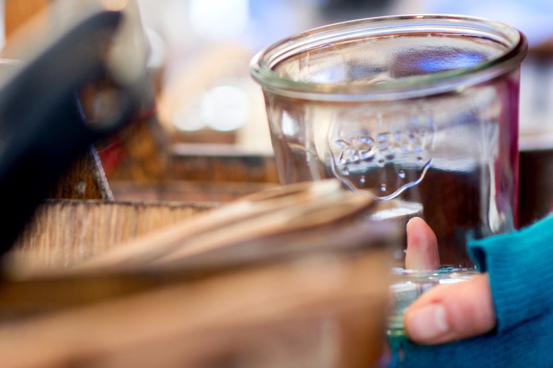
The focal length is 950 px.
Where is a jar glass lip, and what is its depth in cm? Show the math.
Position in the image: (389, 30)
Edges: (250, 68), (526, 44)
Apparent span = √((526 - 250)² + (68 - 44)²) = 277 px
True span ≈ 10.6 cm
Depth = focal length × true span / apparent span = 950 × 10.6 / 277 = 36.4 cm
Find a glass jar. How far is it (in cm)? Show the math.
Position in the image: (403, 118)
Edges: (255, 56), (517, 165)
Apparent span = √((517 - 255)² + (165 - 56)²) = 284 px
True span ≈ 10.6 cm
Depth = focal length × true span / apparent span = 950 × 10.6 / 284 = 35.5 cm
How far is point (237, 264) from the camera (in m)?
0.256
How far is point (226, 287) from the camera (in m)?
0.254
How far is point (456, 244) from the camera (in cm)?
36.3
